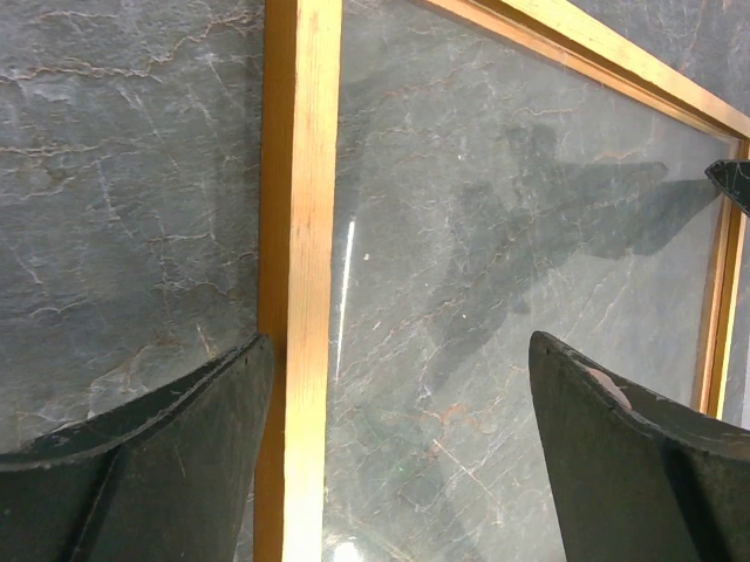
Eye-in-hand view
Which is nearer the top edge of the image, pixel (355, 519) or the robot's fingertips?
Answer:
the robot's fingertips
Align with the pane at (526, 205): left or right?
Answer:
right
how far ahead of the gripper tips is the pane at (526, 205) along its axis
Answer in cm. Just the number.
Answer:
11.0
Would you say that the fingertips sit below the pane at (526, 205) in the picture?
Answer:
yes
